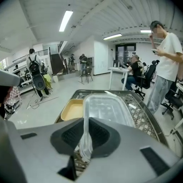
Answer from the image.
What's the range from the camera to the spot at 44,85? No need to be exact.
About 123 cm.
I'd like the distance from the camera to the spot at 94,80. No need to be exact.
298 cm from the camera.
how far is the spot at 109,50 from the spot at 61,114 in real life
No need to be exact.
My estimate is 528 cm.
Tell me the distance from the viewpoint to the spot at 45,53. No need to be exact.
Estimated at 504 cm.
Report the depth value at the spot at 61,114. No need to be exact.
Its depth is about 24 cm.
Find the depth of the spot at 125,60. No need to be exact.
Its depth is about 382 cm.
